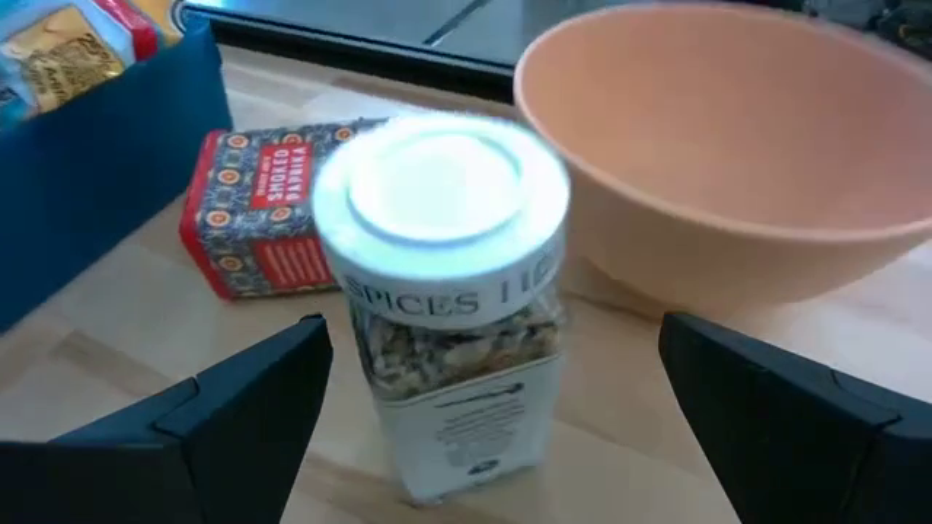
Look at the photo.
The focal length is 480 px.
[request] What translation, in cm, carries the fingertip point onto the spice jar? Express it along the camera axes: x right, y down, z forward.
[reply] [-1.3, -1.1, -3.5]
